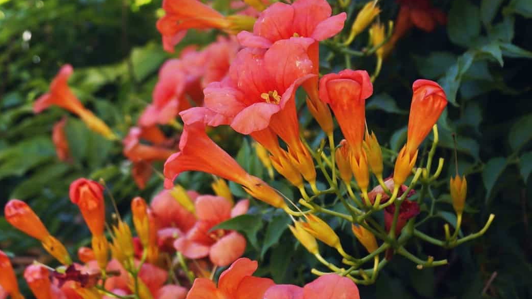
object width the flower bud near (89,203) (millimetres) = 17
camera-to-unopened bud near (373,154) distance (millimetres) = 589
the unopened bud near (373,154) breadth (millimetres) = 9
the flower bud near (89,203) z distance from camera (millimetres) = 703
